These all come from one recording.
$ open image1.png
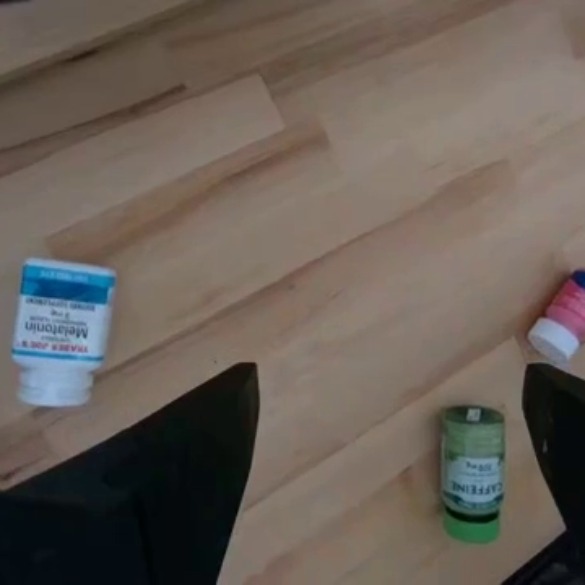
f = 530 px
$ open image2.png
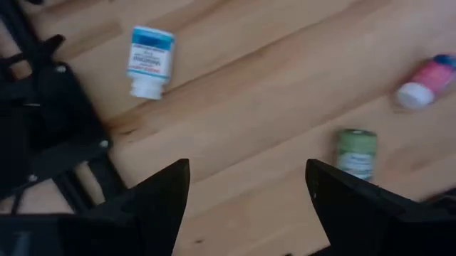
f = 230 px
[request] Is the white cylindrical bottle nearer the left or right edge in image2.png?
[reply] Left
